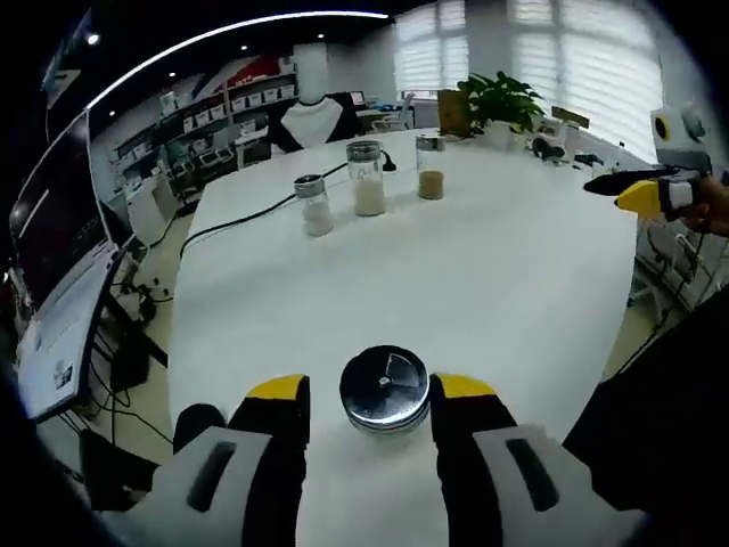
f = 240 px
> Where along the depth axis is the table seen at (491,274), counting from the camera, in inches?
10.8 in.
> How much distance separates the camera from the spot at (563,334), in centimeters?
The depth is 19.2 cm.
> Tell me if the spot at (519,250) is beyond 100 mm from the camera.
Yes.
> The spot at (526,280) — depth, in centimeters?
Roughly 25.9 cm.
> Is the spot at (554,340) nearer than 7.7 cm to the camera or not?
No.
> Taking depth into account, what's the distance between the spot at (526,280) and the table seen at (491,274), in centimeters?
About 5.0 cm apart.
